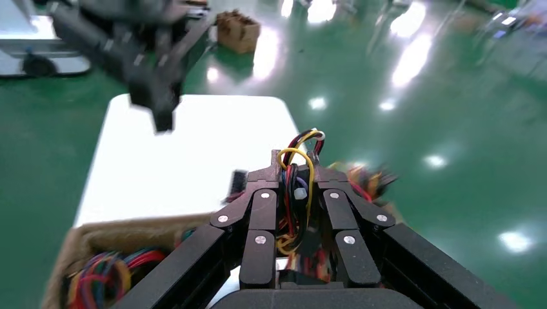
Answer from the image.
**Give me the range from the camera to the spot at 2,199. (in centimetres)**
135cm.

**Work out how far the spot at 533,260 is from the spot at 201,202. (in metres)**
2.03m.

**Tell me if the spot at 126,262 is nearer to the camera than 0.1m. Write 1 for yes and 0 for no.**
0

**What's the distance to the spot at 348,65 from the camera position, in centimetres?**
316cm.

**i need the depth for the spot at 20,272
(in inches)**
45in.

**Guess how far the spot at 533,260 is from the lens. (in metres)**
1.66m.

